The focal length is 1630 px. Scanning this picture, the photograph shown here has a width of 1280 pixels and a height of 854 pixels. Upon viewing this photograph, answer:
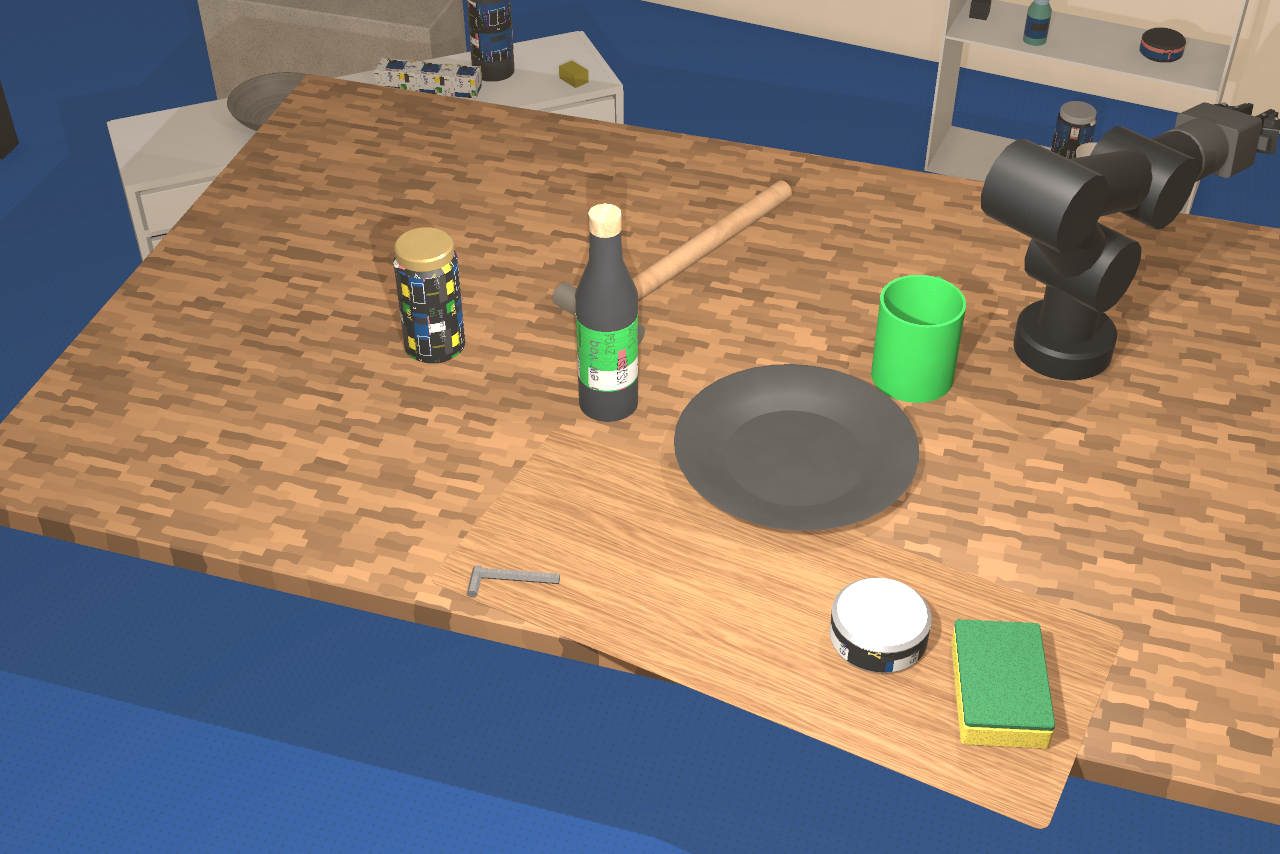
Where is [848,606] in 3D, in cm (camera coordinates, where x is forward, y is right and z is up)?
(140.2, 17.9, -15.4)

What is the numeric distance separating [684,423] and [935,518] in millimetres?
259

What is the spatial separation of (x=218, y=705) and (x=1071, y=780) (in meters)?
1.263

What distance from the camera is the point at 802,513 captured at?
1.521 metres

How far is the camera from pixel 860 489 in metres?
1.548

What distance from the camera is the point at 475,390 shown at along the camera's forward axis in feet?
5.467

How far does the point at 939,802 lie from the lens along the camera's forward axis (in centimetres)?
232.5

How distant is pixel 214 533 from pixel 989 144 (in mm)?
2480

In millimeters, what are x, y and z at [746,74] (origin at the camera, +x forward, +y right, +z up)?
(3821, 249, 825)

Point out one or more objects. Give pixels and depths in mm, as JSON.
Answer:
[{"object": "can", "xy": [880, 625], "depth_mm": 1386}, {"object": "jar", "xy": [429, 295], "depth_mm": 1631}]

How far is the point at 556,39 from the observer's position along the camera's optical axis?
300.3cm

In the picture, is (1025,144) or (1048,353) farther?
(1048,353)

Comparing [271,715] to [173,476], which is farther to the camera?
[271,715]

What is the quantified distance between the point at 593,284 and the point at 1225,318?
2.320ft

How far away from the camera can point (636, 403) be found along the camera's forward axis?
64.61 inches

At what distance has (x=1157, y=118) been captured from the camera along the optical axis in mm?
3675

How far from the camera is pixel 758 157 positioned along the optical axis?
198.5cm

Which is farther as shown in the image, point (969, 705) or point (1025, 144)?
point (1025, 144)
